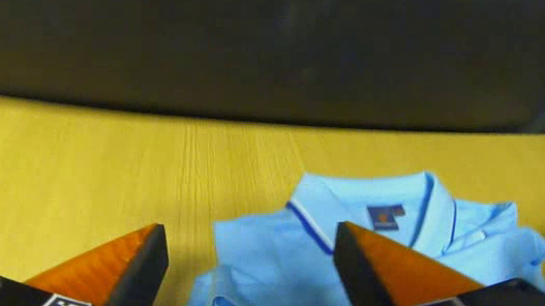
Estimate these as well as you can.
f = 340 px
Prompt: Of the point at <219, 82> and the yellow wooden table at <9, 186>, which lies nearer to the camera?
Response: yellow wooden table at <9, 186>

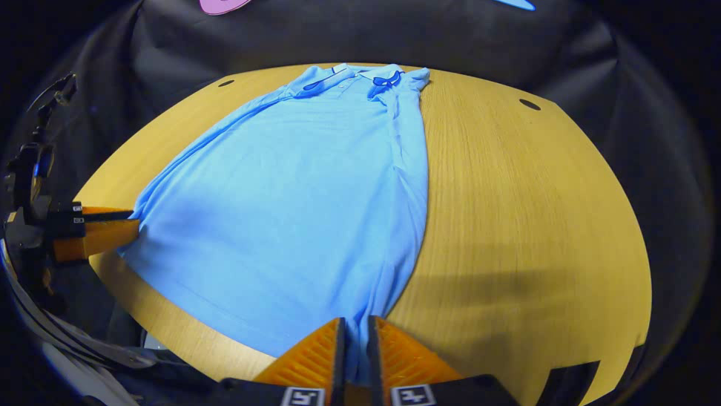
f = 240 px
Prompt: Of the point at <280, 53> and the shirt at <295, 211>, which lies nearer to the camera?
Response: shirt at <295, 211>

